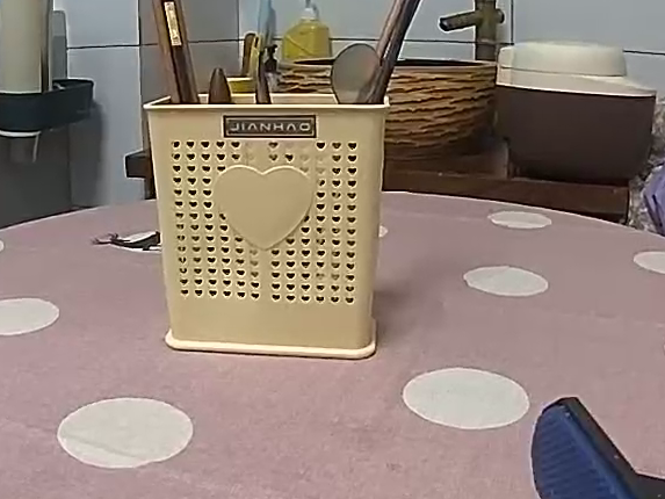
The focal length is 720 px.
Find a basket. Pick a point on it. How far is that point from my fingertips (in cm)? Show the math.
Where the fingertips would meet: at (253, 400), depth ≈ 12.9 cm
Basket: at (267, 195), depth ≈ 41.1 cm
Ahead = object depth - fingertip depth = 41.1 - 12.9 = 28.2 cm
Right of the fingertips ≈ 1.1 cm
Down from the fingertips ≈ -4.1 cm
Straight-line distance = √(ahead² + right² + down²) = √(28.2² + 1.1² + (-4.1)²) = 28.5 cm
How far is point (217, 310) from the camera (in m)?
0.439
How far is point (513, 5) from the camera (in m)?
1.305
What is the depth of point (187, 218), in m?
0.425
